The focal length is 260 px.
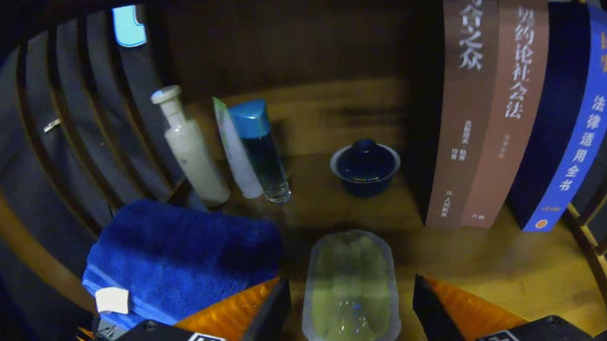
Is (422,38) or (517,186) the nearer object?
(517,186)

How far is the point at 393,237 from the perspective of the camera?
0.233 meters

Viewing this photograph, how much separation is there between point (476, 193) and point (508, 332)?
17.0cm

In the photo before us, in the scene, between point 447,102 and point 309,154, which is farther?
point 309,154

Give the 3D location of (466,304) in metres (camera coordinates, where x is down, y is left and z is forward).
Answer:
(0.071, -0.072, 0.084)

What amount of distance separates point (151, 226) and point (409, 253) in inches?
9.85

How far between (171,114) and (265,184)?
0.485 feet

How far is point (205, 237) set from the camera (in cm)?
20.3

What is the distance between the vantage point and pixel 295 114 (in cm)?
35.9

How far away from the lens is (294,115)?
14.21 inches

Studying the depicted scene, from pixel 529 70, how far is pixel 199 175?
1.137 ft

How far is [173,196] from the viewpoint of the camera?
0.351 metres

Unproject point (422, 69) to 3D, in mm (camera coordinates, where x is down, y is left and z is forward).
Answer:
(-149, -142, 273)

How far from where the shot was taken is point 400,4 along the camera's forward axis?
0.226 metres

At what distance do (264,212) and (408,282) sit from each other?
18.8 cm

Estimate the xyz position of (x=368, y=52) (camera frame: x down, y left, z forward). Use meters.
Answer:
(-0.169, -0.073, 0.278)

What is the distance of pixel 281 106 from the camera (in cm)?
35.6

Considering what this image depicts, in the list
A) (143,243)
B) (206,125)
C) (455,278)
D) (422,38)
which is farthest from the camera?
(206,125)

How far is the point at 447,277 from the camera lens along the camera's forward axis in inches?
7.04

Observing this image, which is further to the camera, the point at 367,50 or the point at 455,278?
the point at 367,50

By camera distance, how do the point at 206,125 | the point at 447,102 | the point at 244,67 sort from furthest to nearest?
the point at 206,125, the point at 244,67, the point at 447,102

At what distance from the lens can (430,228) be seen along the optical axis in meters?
0.229

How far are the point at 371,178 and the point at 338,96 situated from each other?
5.71 inches
